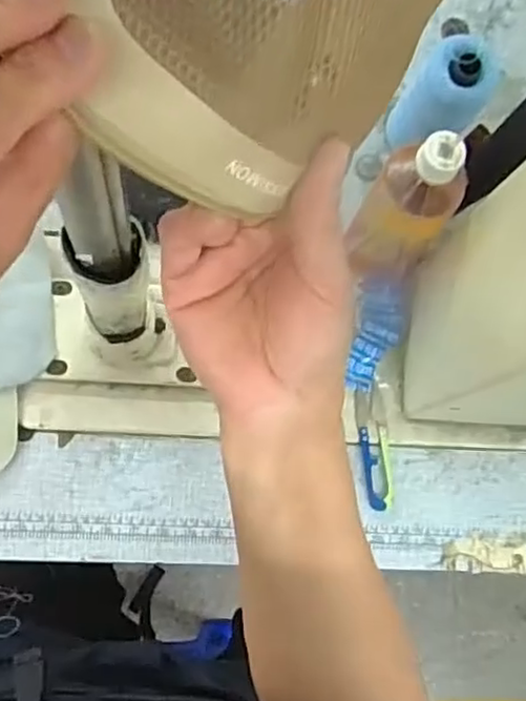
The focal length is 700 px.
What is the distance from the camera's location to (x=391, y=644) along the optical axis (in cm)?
37.5

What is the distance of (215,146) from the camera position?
250mm

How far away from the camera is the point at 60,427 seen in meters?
0.627

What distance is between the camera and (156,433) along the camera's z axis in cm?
63.5

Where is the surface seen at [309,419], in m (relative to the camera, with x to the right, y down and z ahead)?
(0.021, 0.034, 0.334)

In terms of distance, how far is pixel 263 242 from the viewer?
13.08 inches

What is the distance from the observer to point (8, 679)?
1.837 ft

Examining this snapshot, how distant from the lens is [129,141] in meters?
0.239

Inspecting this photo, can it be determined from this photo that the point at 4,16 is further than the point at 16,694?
No

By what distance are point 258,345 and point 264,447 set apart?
0.164 ft

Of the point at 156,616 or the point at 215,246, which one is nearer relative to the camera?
the point at 215,246

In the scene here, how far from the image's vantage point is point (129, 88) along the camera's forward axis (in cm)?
22.8

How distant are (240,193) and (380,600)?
0.239m

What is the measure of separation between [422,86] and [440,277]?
0.165 metres

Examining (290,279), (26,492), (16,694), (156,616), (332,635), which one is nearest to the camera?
(290,279)

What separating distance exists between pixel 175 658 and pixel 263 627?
0.912ft

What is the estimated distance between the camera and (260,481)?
34.1 centimetres

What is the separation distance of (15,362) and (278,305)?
0.373 m

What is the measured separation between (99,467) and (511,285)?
14.77 inches

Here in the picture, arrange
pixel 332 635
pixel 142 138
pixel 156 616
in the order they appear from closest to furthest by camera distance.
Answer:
pixel 142 138 → pixel 332 635 → pixel 156 616

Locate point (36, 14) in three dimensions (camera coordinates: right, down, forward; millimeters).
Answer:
(-61, -88, 203)

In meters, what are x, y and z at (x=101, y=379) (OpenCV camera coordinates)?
(-0.146, 0.029, 0.630)

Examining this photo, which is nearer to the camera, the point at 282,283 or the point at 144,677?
the point at 282,283
